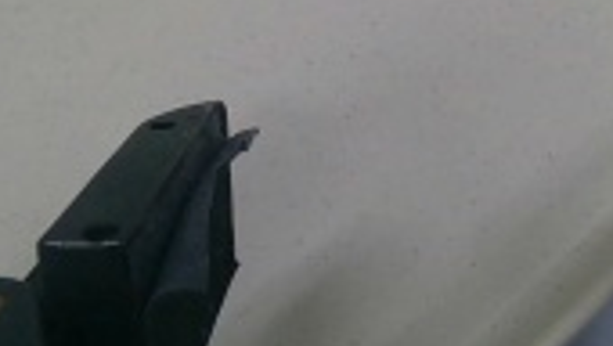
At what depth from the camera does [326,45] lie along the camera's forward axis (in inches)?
7.62

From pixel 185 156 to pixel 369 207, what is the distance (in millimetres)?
93

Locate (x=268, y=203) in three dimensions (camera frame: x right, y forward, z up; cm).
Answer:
(-0.8, 18.0, -0.7)

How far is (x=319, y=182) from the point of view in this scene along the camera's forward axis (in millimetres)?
183

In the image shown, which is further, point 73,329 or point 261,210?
point 261,210

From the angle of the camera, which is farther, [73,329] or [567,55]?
[567,55]

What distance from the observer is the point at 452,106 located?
7.31 inches

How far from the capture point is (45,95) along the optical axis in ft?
0.628

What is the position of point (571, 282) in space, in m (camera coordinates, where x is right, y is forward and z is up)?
(0.057, 0.167, -0.024)

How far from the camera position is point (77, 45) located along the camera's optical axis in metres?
0.196

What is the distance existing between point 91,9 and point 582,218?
13.0cm

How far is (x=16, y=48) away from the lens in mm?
197

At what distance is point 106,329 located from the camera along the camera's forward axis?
0.253 ft

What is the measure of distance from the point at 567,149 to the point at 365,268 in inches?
2.14

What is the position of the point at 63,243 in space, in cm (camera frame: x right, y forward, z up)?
(-2.2, 7.5, -0.6)

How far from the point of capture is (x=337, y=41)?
0.635 feet

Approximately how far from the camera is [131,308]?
7.6 cm

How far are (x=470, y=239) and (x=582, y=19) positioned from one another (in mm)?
63

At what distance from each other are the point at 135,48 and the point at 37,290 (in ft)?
0.415

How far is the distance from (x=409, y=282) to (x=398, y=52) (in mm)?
57
